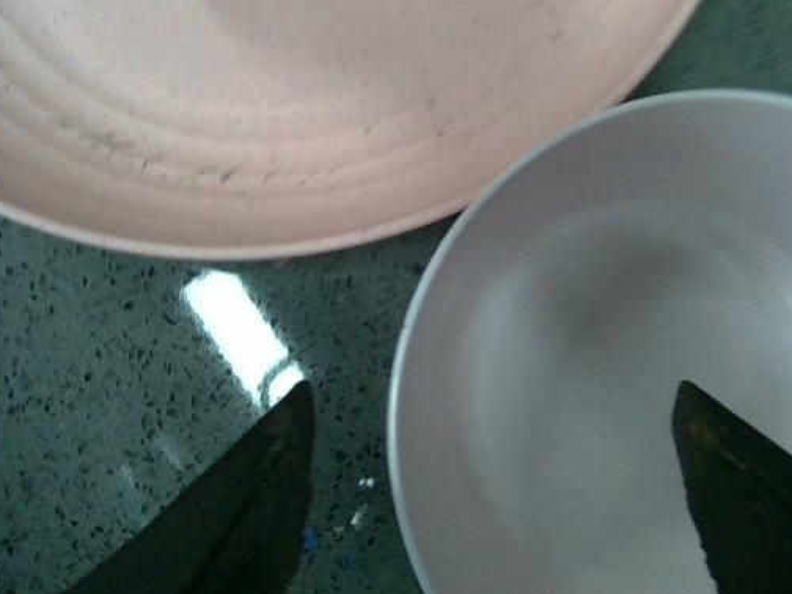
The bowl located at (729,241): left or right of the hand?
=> right
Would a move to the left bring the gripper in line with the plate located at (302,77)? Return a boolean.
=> true
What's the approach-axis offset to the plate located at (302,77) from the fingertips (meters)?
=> roughly 0.082 m
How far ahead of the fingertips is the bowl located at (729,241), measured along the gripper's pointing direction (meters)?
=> roughly 0.060 m
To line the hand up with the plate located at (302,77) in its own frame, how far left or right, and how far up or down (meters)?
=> 0.040 m to the left, 0.030 m up
